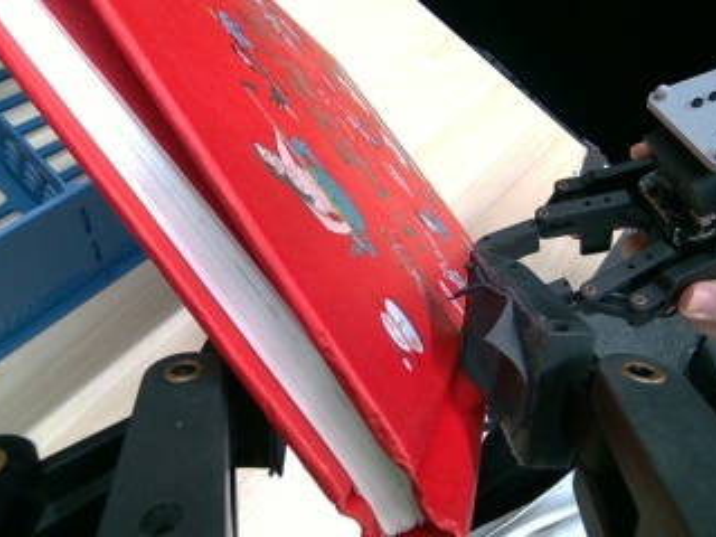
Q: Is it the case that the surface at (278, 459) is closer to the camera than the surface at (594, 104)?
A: yes
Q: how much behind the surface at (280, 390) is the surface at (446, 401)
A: 2.4 cm
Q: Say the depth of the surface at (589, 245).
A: 30.0 cm
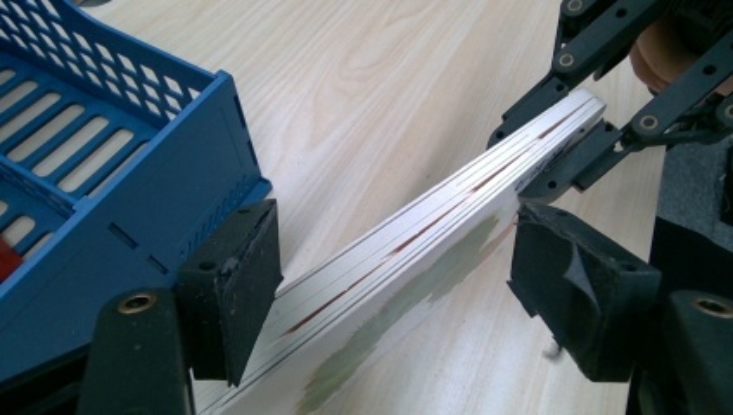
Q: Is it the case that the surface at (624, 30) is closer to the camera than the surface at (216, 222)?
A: yes
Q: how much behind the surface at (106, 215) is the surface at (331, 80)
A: 16.5 cm
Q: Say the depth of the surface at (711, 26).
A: 14.1 cm
